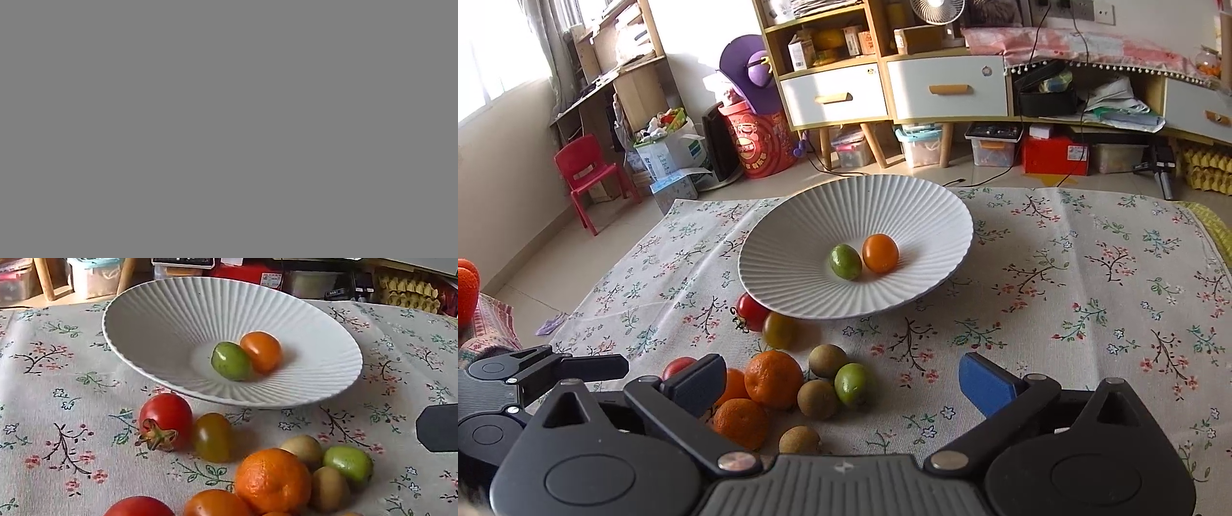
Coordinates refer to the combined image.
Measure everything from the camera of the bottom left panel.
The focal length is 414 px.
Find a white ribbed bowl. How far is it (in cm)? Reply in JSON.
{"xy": [182, 321], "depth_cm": 35.6}
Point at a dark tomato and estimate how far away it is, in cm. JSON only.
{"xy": [212, 438], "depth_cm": 25.0}
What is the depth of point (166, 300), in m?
0.357
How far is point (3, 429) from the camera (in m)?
0.248
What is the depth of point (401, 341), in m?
0.435
